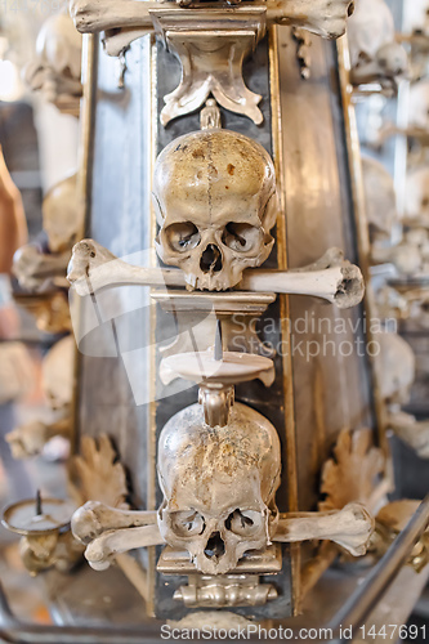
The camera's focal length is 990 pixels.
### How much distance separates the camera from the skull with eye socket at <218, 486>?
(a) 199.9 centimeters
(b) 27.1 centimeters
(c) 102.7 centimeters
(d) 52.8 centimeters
c

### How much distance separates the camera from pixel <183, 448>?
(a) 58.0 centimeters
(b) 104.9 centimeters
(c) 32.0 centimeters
b

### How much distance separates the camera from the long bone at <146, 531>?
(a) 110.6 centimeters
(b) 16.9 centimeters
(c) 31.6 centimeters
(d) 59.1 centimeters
a

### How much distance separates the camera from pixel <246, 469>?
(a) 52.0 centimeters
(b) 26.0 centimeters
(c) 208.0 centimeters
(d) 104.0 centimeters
d

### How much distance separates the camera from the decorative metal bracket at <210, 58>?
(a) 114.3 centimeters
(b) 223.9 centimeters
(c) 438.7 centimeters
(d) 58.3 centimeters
a

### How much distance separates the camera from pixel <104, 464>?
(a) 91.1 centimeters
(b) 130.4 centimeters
b

